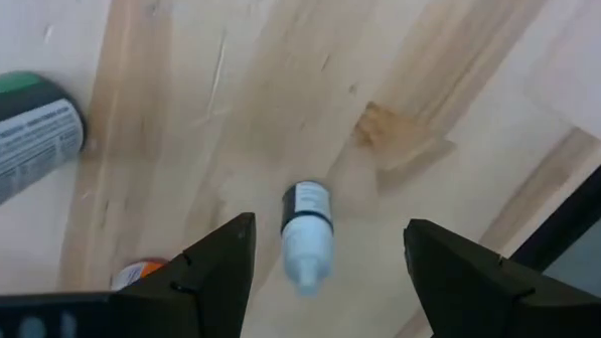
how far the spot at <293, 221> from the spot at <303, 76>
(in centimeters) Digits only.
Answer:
5.0
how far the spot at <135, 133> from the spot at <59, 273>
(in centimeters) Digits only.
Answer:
8.7
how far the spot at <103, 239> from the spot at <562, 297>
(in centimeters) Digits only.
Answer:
16.1
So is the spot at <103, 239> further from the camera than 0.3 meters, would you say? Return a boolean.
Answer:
False
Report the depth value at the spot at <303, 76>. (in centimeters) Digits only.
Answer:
11.3
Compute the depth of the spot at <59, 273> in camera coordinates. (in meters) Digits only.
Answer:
0.153
